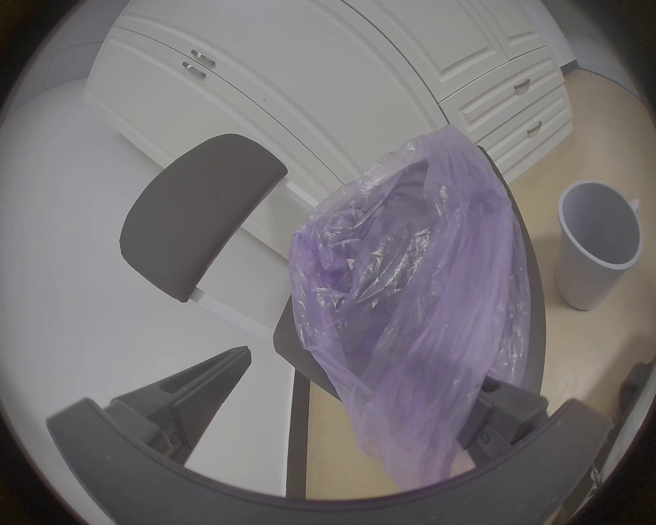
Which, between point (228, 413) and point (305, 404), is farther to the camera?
point (305, 404)

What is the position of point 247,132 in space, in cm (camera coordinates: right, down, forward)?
(-24.6, -39.9, 43.6)

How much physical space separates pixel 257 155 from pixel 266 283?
63.8 cm

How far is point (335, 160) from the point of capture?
0.506 meters

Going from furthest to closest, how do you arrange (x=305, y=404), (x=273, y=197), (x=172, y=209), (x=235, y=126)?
(x=305, y=404)
(x=273, y=197)
(x=235, y=126)
(x=172, y=209)

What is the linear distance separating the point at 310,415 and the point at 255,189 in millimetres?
866

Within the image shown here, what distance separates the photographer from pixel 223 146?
1.053 feet

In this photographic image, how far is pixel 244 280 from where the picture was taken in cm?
78.7

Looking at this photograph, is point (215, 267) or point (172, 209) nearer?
point (172, 209)

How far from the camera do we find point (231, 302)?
2.270 feet

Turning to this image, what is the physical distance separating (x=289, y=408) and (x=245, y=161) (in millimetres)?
868

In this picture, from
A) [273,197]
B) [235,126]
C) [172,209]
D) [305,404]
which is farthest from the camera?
[305,404]

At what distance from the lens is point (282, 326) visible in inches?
12.18

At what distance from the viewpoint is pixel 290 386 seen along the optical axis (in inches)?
26.41

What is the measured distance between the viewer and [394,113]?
1.307ft

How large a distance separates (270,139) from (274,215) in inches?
10.47

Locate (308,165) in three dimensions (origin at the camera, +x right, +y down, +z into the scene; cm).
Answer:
(-6.2, -31.0, 51.5)

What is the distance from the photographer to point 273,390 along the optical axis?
606 mm

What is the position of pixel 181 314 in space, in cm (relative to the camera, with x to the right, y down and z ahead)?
(-52.8, 18.6, 51.2)

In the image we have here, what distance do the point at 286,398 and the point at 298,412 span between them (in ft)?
0.256

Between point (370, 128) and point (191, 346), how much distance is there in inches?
35.80

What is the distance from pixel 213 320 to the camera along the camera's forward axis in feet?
1.949
